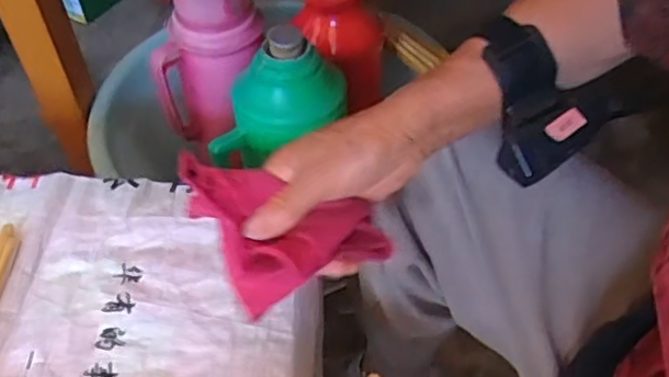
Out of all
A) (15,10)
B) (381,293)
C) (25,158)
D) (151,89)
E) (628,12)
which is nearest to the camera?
(628,12)

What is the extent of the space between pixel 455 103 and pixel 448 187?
3.66 inches

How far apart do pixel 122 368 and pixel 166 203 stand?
0.16 m

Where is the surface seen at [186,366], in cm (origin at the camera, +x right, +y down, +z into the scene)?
(-10.9, 13.2, 48.8)

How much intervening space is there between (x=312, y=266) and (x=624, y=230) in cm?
21.6

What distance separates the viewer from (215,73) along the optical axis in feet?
2.62

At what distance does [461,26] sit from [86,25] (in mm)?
699

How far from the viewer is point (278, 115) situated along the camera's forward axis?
67.1 centimetres

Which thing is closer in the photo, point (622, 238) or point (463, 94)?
point (463, 94)

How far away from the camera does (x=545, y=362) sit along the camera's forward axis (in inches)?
18.52

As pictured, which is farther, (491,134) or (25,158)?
(25,158)

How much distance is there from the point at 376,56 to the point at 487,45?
378mm

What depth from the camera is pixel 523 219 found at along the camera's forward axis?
45.7cm

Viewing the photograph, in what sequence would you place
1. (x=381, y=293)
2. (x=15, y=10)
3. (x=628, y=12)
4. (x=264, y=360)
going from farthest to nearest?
(x=15, y=10)
(x=381, y=293)
(x=264, y=360)
(x=628, y=12)

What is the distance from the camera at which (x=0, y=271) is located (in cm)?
54.1

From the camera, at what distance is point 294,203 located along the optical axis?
0.39 meters

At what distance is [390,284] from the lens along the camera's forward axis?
54.5cm

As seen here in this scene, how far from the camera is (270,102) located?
668 millimetres

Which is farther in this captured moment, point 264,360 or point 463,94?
point 264,360

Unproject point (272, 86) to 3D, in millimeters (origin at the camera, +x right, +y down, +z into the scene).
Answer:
(-63, -104, 666)

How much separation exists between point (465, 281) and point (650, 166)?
455 mm

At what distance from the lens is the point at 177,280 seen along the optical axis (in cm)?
53.6

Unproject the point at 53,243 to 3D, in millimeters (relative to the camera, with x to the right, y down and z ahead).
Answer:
(-240, 47, 562)
